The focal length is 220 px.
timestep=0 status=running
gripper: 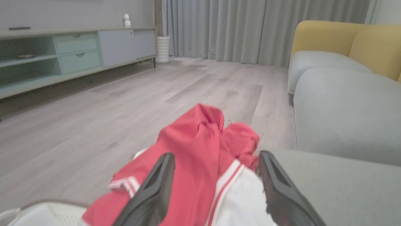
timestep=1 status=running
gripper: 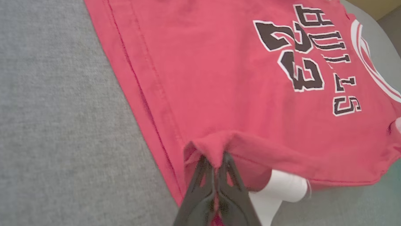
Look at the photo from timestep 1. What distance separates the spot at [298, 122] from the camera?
It's 21 cm away.
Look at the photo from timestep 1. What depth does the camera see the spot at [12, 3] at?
15 cm.
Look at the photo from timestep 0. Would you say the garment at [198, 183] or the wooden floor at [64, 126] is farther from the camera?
Probably the wooden floor.
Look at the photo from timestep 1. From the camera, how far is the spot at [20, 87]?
It's about 13 cm away.
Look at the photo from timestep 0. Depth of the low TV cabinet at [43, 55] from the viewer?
About 176 cm from the camera.
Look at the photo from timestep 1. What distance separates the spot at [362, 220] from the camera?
Around 22 cm.
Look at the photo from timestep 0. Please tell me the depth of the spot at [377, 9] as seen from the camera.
I'd estimate 262 cm.
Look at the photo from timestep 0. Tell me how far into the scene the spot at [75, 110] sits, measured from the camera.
164 cm, roughly.
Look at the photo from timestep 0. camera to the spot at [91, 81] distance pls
Looks like 233 cm.
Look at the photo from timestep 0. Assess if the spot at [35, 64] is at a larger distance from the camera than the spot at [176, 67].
No
